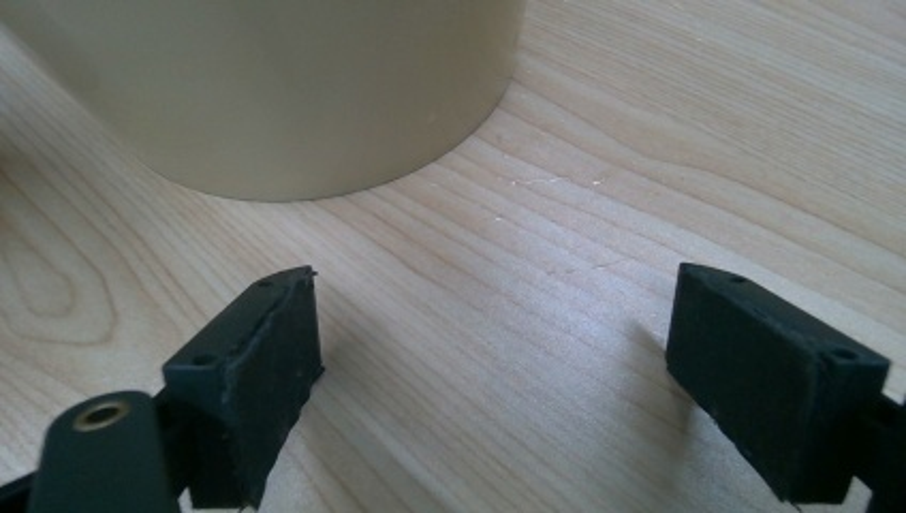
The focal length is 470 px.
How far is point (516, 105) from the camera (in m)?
0.140
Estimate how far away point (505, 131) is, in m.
0.135
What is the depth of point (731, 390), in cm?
7.4
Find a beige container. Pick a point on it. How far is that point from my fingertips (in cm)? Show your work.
Where the fingertips would meet: at (488, 292), depth ≈ 11.2 cm
Beige container: at (274, 99), depth ≈ 9.2 cm
Forward = object depth - fingertip depth = 9.2 - 11.2 = -2.0 cm
Right of the fingertips ≈ -4.4 cm
Down from the fingertips ≈ -4.0 cm
Distance = √(forward² + right² + down²) = √((-2.0)² + (-4.4)² + (-4.0)²) = 6.3 cm
